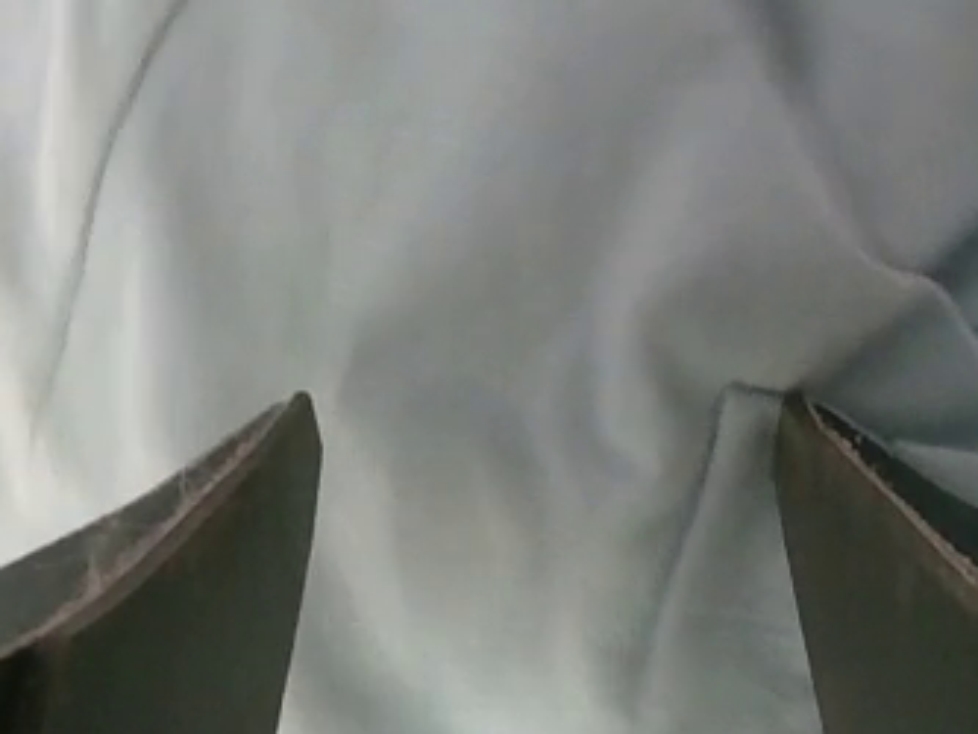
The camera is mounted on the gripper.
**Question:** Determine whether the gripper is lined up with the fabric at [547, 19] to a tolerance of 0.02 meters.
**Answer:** no

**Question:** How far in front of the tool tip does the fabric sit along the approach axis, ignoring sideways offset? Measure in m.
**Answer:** 0.039

